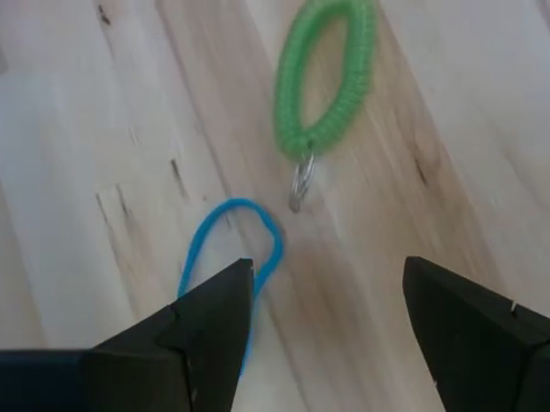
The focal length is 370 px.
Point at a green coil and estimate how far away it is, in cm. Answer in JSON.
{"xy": [303, 141], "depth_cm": 13.2}
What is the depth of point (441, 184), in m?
0.12
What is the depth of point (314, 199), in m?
0.13
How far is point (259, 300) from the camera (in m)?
0.14
